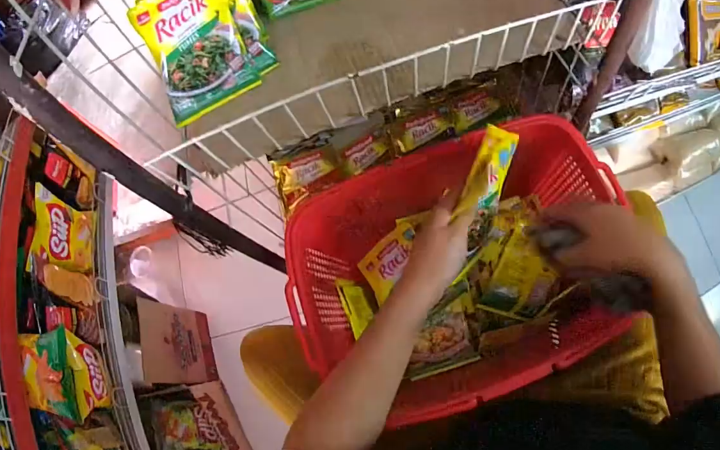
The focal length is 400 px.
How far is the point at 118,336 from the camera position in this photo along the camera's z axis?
75.7cm

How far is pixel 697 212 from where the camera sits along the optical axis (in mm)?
875

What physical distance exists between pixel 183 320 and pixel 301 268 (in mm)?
753

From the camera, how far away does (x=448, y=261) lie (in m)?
0.360

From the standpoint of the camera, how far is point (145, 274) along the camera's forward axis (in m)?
1.113

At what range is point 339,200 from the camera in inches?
19.75

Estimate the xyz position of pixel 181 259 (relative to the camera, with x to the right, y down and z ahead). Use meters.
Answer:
(-0.629, 0.132, 1.276)

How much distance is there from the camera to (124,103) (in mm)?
1740

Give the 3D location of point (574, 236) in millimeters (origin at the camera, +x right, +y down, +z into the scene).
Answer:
(212, 16, 352)

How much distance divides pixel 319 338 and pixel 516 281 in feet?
0.945

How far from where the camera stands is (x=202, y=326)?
1120 mm

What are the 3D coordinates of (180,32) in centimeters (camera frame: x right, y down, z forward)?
(-18.3, -17.7, 32.3)

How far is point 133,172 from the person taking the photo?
0.295 m

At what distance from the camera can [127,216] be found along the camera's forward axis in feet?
4.772

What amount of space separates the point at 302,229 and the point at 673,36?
1.520 ft
